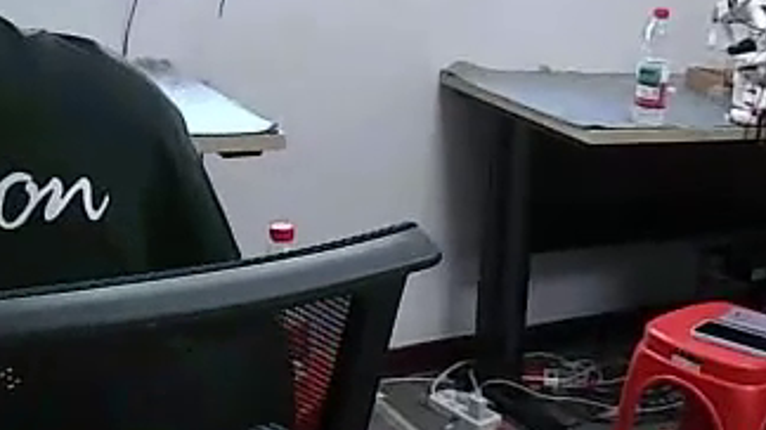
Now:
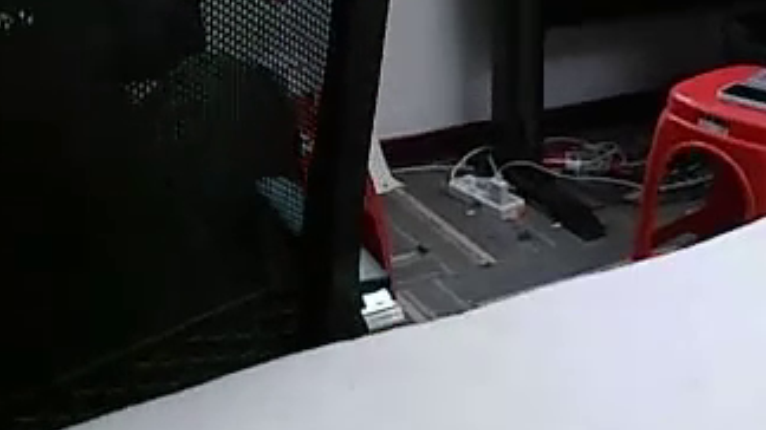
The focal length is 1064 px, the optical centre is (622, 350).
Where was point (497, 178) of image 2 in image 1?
[477, 394]
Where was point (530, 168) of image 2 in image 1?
[509, 386]
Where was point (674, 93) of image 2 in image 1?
[650, 327]
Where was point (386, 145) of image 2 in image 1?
hidden
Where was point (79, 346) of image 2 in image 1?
out of view
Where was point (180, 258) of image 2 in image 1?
out of view
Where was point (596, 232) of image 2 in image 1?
out of view
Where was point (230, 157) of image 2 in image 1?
out of view
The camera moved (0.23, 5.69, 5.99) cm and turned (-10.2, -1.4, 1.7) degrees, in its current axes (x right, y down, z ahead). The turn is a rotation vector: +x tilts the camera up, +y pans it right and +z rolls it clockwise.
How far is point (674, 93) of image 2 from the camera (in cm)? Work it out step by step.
Match in image 1: (650, 327)
Lens distortion: small
Corrected for the turn = (650, 327) rotated by (10.2, 1.4, -1.7) degrees = (673, 133)
Disparity in y = 133 - 93 = 40 px
Pixels from centre = 133 - 350 = -217 px
Depth = (focal length * move down - pixels from centre * move ahead) / disparity = (1064 * 5.69 - (-217) * 5.99) / 40 = (6054.16 - (-1299.83)) / 40 = 7353.99 / 40 = 183.8 cm
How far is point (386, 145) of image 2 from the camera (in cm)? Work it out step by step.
Match in image 1: hidden, so can't triangulate
Depth by eye ≈ 247.3 cm
